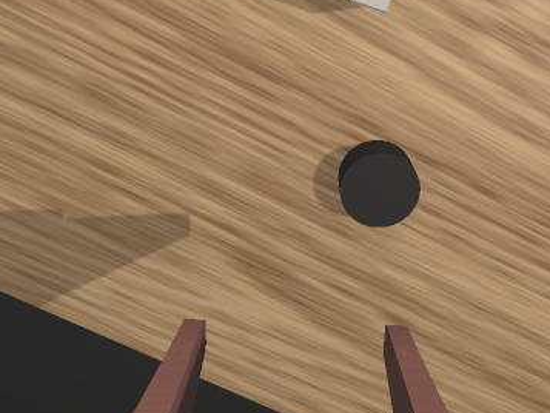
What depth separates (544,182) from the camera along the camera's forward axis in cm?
29.9

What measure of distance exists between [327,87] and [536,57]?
100mm

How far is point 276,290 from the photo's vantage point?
1.094 ft

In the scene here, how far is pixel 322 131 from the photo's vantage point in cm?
29.6

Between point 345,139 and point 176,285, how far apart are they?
128 mm

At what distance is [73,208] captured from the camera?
32.1 cm

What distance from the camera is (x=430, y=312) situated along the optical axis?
13.10 inches

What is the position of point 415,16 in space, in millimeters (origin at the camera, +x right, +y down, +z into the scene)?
(66, -89, 272)

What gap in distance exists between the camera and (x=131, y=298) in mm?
341

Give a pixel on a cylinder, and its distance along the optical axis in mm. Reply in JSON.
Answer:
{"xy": [378, 184], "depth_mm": 281}

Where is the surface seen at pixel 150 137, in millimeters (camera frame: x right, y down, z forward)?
(-65, -36, 303)

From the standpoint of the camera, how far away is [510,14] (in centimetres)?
26.9

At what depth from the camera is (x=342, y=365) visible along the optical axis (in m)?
0.351
